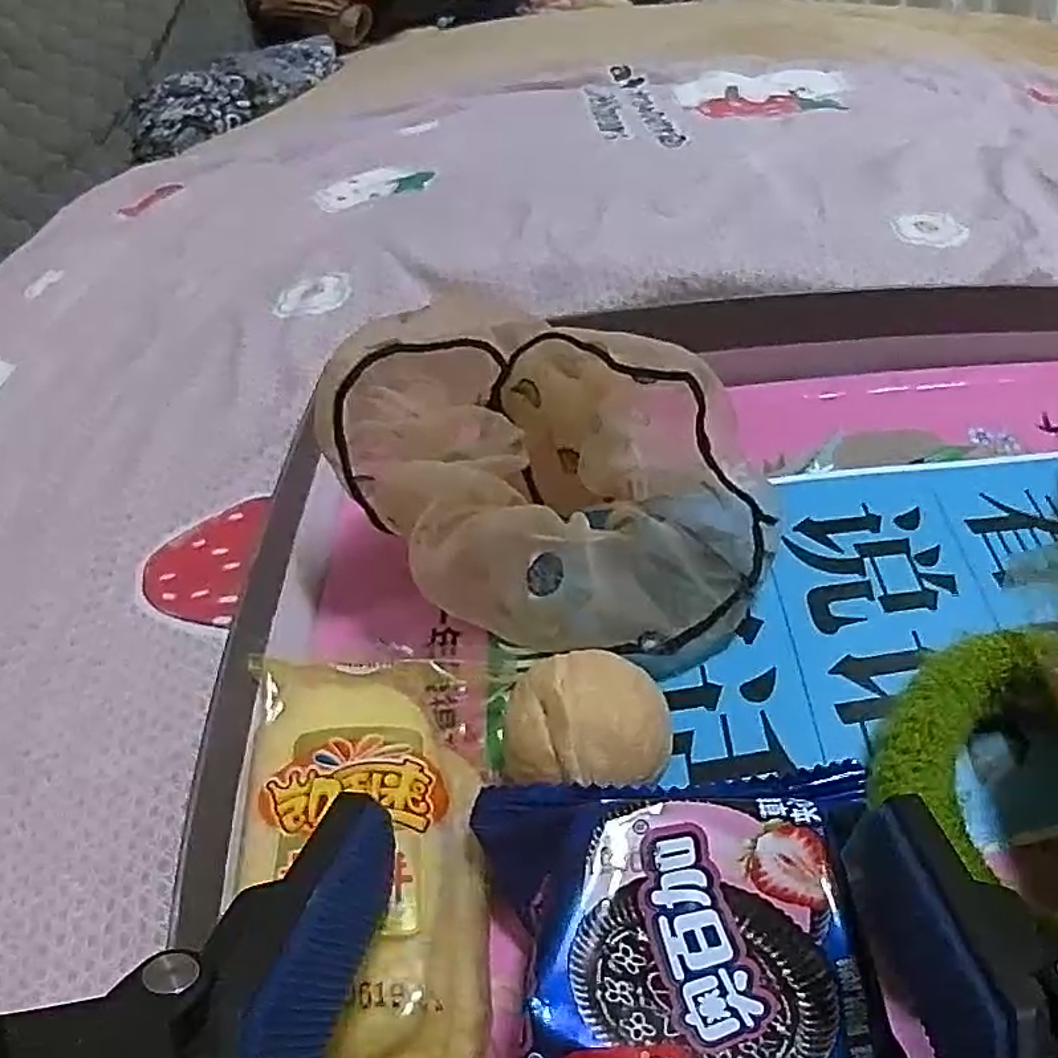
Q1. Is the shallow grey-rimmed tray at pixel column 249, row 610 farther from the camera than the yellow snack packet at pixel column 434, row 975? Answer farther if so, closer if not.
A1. Farther

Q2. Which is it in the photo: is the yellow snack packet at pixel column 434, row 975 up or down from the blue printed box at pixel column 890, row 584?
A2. Down

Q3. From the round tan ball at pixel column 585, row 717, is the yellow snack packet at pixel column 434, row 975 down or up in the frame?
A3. Down

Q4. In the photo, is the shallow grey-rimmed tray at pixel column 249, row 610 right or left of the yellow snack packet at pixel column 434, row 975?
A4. Left

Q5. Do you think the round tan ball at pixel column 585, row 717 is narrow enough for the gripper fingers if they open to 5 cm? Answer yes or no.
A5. Yes

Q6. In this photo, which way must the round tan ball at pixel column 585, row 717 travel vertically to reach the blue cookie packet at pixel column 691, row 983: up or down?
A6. Down

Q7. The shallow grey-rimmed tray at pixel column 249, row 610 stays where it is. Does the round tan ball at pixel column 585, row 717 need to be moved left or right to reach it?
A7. Left

